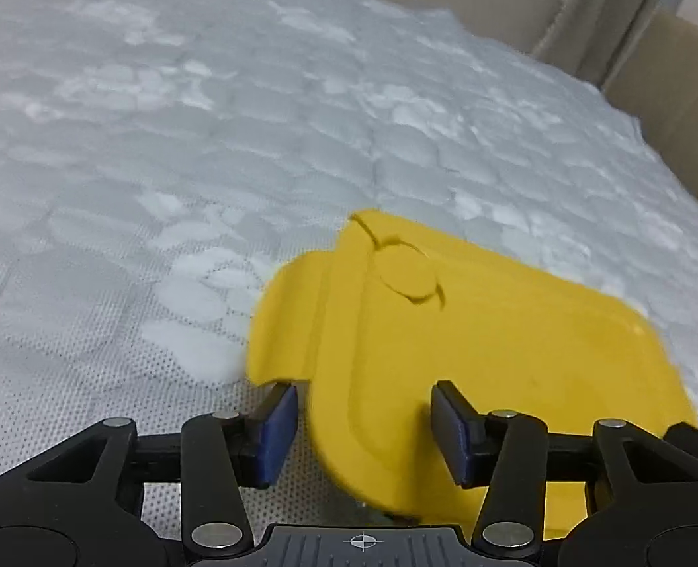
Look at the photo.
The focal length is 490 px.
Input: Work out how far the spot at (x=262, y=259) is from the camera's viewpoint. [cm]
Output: 29.6 cm
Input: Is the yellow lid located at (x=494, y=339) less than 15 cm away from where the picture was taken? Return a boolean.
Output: false
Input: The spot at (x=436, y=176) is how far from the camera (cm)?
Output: 44.4 cm
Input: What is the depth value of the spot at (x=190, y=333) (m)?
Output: 0.241 m
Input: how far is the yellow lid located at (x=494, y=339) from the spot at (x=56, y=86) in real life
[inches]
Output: 16.4 in
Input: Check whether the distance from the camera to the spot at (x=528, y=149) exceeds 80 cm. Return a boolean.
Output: false
